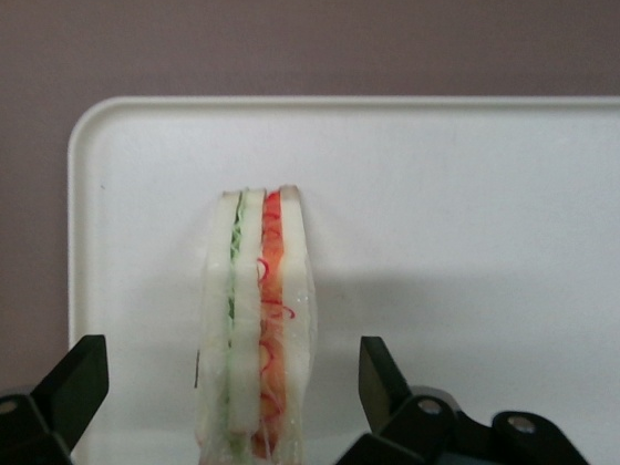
Tell me if the tool tip is pointed at the sandwich @ (258, 322) with no more than 0.02 m of miss. Format: JSON

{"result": true}

please estimate depth for the sandwich @ (258, 322)
Give it in meters. Format: JSON

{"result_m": 0.186}

